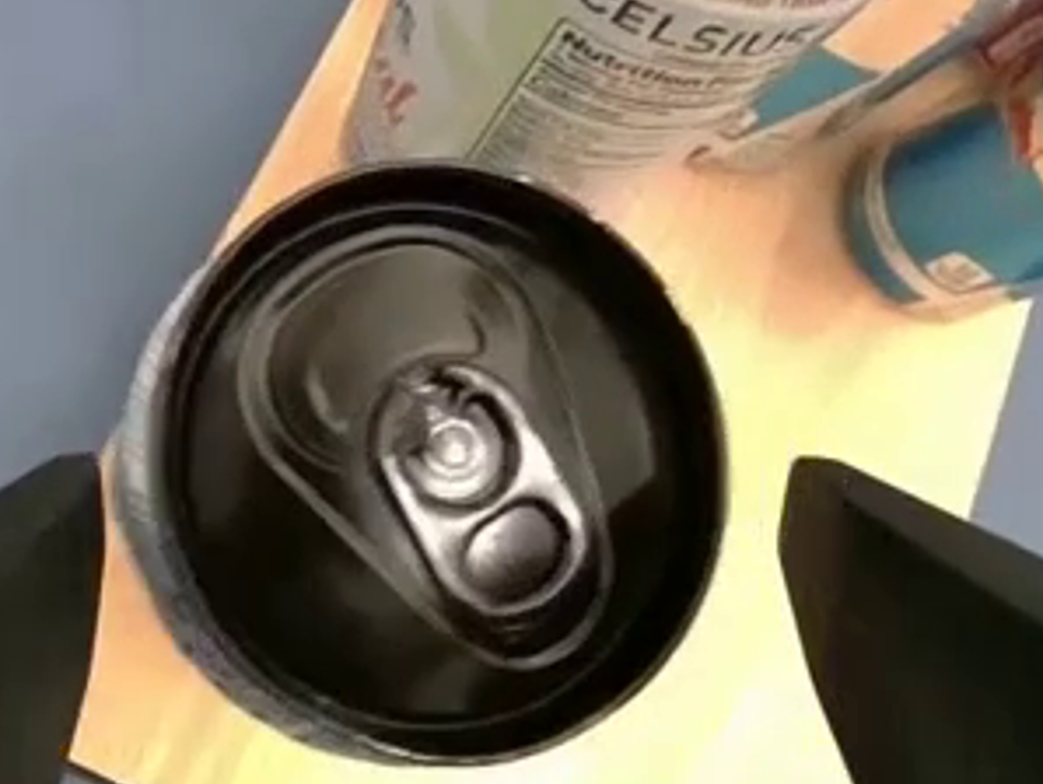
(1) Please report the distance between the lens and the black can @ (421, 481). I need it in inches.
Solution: Approximately 4.2 in.
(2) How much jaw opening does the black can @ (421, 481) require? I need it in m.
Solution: 0.055 m, roughly.
